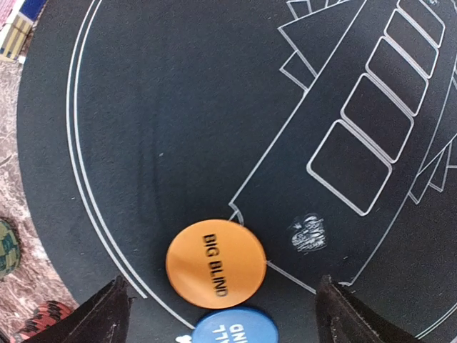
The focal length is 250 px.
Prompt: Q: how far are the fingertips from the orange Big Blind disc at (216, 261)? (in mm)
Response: 22 mm

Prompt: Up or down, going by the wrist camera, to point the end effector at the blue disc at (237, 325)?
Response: Down

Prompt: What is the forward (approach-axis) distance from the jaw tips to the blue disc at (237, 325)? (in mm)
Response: 6 mm

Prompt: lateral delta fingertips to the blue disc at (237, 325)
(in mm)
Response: Right 8 mm

